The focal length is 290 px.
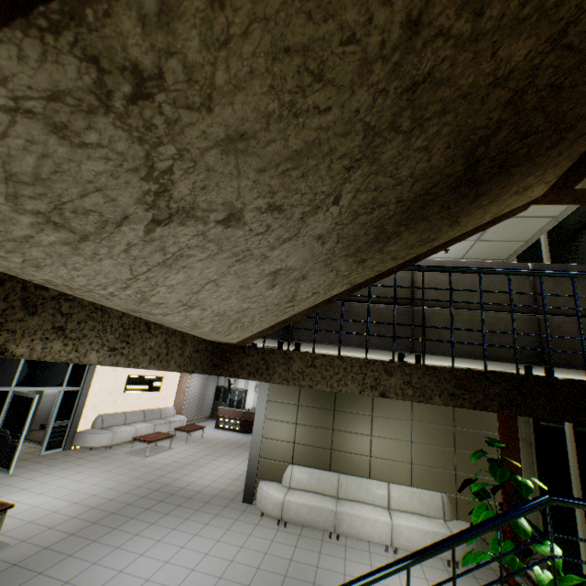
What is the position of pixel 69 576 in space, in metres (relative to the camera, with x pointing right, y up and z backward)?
(-3.40, -4.30, -4.45)

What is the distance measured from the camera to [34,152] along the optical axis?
67 centimetres

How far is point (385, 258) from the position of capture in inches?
89.9

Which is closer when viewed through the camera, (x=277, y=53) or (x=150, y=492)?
(x=277, y=53)

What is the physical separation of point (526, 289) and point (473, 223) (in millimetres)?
937

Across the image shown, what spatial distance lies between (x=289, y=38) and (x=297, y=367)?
2.26 meters

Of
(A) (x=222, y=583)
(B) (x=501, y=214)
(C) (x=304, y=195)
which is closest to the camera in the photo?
(C) (x=304, y=195)

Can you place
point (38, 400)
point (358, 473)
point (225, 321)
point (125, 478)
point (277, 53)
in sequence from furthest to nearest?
point (38, 400) → point (125, 478) → point (358, 473) → point (225, 321) → point (277, 53)

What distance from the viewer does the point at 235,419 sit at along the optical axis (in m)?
16.8

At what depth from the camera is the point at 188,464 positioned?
10.2 metres

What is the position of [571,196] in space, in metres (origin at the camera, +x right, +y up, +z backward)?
(2.41, 0.84, -2.54)

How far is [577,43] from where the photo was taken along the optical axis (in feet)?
3.55

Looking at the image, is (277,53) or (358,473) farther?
(358,473)

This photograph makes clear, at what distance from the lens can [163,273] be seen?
1279 millimetres

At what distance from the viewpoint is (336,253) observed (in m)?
1.83

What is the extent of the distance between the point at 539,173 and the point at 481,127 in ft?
3.84

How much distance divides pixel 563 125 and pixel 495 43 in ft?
3.46

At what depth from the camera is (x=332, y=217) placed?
1.45 metres

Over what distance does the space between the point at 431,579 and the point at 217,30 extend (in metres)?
8.18

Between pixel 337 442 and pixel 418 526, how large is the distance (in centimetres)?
238

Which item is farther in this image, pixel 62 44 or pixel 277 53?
pixel 277 53

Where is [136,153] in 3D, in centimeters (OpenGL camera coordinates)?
(-41, 37, -77)

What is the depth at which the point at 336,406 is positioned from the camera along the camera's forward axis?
26.5ft
